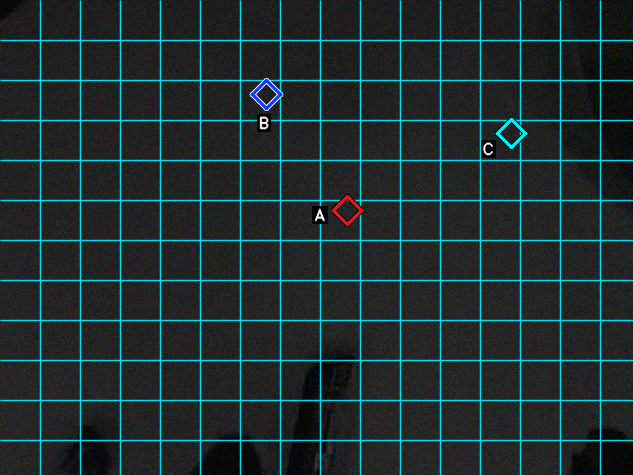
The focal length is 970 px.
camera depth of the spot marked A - 26.1 cm
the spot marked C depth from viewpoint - 25.6 cm
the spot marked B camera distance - 26.2 cm
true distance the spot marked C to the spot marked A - 4.9 cm
